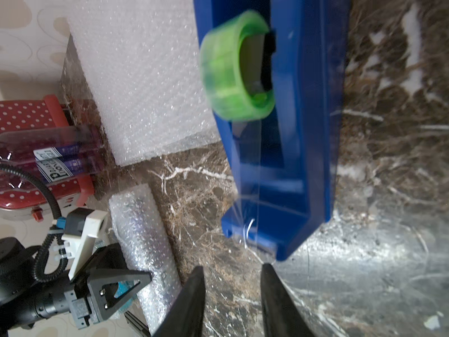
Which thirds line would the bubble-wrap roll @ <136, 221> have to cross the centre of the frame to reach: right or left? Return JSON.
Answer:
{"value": "right"}
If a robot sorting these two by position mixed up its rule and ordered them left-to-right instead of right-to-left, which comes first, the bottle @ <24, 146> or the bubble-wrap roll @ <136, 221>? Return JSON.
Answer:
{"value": "the bottle"}
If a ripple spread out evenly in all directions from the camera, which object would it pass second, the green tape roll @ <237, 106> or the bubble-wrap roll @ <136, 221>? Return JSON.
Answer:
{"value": "the bubble-wrap roll"}
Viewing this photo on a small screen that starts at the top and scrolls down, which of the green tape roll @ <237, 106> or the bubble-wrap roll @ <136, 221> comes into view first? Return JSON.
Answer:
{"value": "the green tape roll"}
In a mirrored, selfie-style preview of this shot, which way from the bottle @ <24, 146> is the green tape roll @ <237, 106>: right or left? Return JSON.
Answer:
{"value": "left"}
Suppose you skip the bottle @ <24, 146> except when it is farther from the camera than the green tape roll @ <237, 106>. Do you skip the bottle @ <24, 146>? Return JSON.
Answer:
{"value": "no"}
